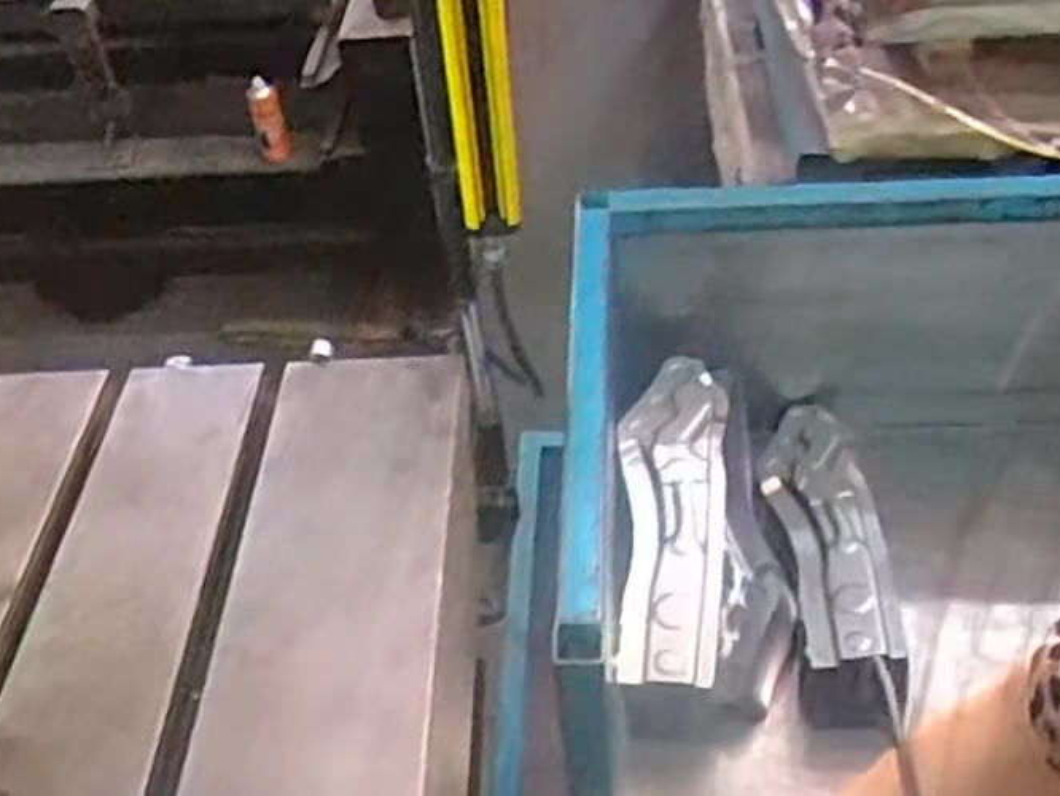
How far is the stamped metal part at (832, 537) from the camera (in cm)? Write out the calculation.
Edge pixels: (791, 406), (860, 660)
Actual size ≈ 31.3 cm
Size in pixels = √((860 - 791)² + (660 - 406)²) = 263 px
Focal length ≈ 1110 px
Depth = focal length · actual size / size in pixels = 1110 · 31.3 / 263 = 132.1 cm
